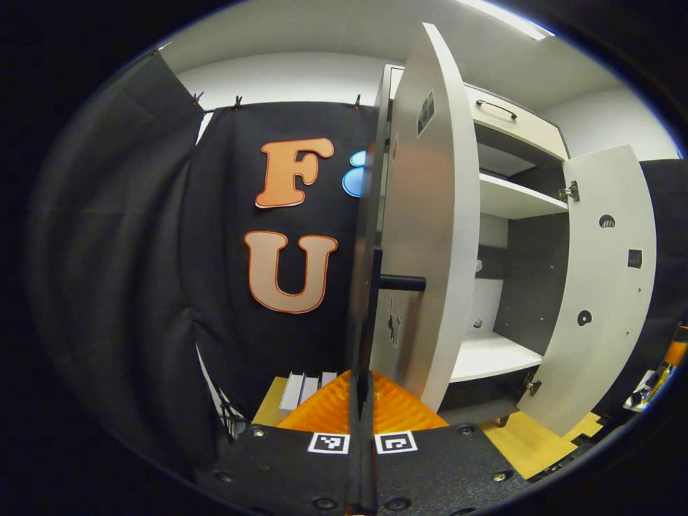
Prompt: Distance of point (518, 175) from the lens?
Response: 16.9 centimetres

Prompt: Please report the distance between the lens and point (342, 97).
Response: 22.8 centimetres

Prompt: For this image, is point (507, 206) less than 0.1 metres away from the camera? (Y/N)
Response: N

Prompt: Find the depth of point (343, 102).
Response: 22.9 centimetres

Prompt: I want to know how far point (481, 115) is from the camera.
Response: 10.7 centimetres

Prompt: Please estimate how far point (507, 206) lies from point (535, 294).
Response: 9.6 centimetres

